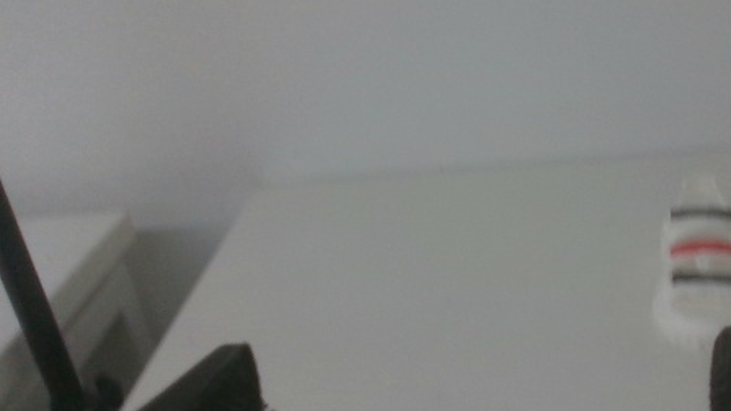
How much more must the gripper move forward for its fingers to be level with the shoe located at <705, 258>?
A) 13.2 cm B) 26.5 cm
B
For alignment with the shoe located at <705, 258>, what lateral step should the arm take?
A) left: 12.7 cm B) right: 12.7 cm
B
